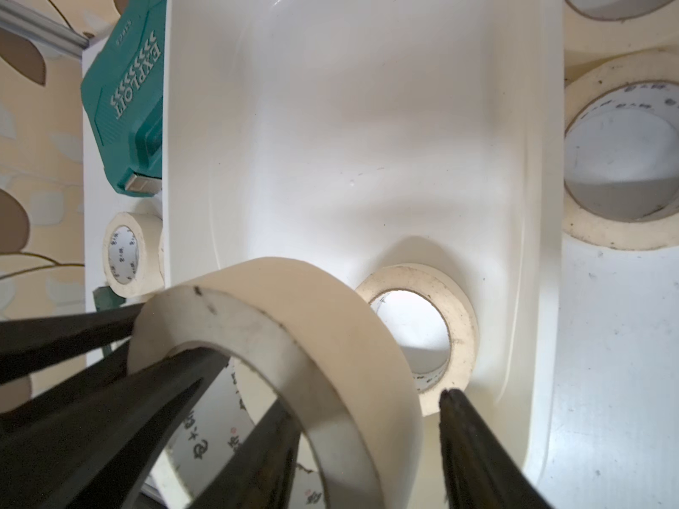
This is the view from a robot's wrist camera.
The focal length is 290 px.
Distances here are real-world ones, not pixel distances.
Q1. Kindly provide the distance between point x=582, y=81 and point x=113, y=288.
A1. about 57.8 centimeters

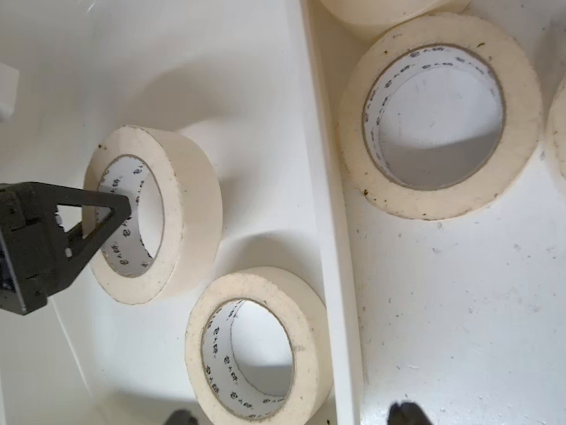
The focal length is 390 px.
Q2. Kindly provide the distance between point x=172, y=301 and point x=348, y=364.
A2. about 21.1 centimeters

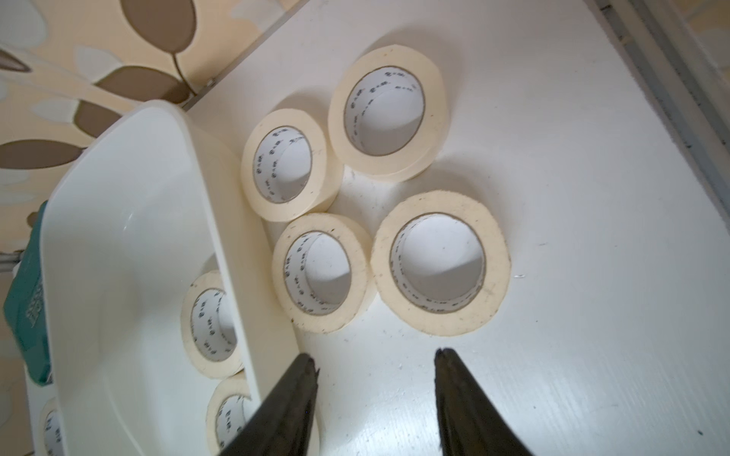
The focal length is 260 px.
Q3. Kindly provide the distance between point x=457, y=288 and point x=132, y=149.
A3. about 41.9 centimeters

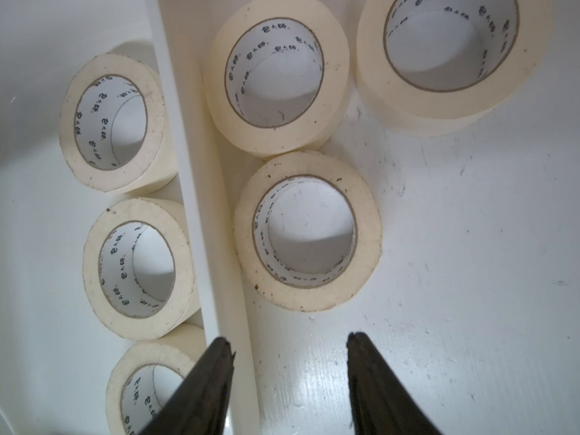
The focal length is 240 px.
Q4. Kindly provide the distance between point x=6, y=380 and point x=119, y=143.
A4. about 29.5 centimeters

